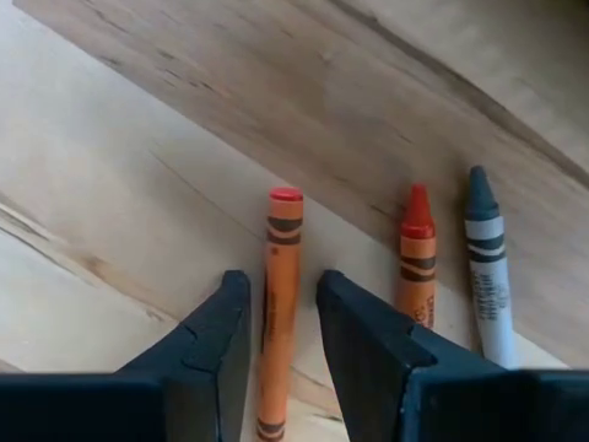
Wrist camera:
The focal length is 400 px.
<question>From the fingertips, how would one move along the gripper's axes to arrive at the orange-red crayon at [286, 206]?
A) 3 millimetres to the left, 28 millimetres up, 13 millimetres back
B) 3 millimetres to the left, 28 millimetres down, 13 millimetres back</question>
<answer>A)</answer>
